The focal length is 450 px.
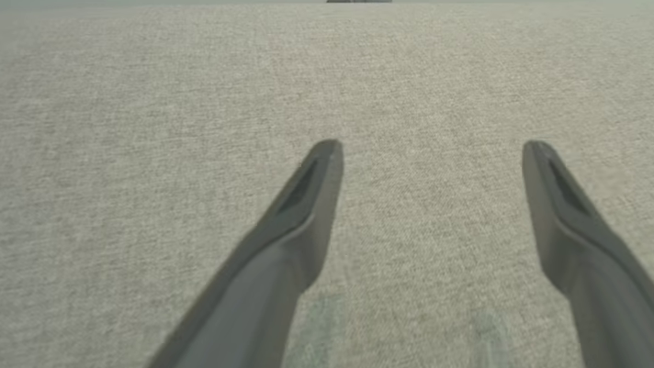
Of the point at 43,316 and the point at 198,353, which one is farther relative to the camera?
the point at 43,316

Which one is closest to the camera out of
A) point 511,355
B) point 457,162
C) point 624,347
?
point 624,347

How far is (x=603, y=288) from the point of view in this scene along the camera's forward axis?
0.226 ft

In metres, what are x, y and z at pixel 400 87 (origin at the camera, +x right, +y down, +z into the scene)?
(0.035, -0.046, 0.212)

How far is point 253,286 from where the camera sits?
0.258 feet

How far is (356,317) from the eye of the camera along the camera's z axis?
13.3 cm

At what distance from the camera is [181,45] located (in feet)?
0.77

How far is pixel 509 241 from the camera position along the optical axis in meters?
0.15

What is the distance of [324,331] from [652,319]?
86 millimetres

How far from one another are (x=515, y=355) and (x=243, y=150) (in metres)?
0.12

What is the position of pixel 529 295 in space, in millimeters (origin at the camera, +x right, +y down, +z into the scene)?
(63, 36, 137)

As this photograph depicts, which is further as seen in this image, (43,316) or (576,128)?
(576,128)

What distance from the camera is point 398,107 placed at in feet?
0.66

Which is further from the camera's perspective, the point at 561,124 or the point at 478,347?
the point at 561,124

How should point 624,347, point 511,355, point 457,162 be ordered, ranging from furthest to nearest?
point 457,162 → point 511,355 → point 624,347

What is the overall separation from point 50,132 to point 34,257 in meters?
0.06

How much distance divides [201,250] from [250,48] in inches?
4.88

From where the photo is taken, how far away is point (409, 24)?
26.2 cm

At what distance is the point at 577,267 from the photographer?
7.5 cm

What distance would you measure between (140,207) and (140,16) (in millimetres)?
144

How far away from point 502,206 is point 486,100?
0.07m

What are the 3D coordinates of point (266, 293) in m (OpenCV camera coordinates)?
(-0.009, 0.017, 0.079)

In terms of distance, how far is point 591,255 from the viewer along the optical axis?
2.88 inches
